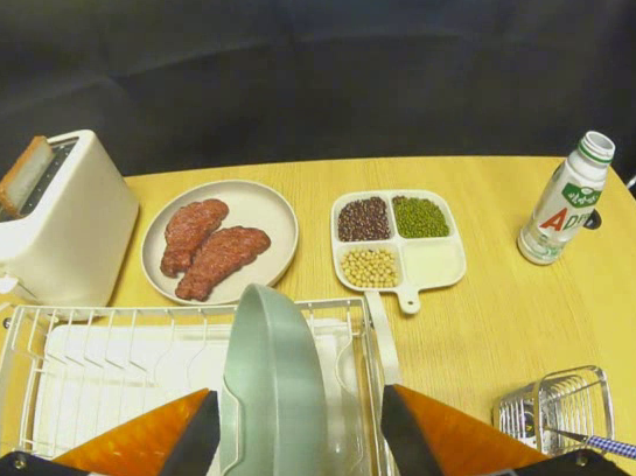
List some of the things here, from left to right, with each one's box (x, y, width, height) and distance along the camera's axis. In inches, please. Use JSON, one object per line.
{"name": "red meat steak", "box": [160, 198, 69, 80], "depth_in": 18.4}
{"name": "red meat steak", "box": [176, 226, 95, 75], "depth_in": 17.1}
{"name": "white divided tray", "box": [330, 189, 137, 125], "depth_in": 16.4}
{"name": "metal wire basket", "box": [492, 365, 122, 91], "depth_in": 11.4}
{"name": "white bottle", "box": [517, 131, 98, 134], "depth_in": 12.6}

